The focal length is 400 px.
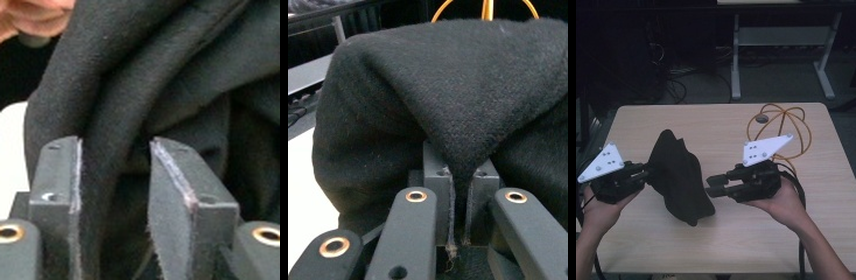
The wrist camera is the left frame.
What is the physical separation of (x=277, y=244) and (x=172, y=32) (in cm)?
5.4

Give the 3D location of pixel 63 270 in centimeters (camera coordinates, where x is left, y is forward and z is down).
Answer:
(1.4, 7.2, 2.4)

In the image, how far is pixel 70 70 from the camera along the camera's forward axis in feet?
0.332

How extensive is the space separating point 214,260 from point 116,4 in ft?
0.203

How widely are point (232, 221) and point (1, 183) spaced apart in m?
0.368

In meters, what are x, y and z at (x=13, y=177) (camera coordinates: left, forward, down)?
(0.133, 0.408, 0.040)

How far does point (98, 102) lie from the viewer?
10.7 cm

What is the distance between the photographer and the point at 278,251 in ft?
0.216

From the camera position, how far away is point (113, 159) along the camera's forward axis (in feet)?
0.335

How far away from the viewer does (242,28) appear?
4.44 inches

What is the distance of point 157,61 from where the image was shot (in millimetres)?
97

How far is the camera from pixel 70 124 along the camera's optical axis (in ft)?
0.348

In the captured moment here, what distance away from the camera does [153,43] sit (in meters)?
0.099

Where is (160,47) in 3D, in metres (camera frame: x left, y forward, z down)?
(-0.005, 0.098, -0.022)

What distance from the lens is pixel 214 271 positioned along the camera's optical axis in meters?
0.075

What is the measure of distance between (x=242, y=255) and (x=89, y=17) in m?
0.069
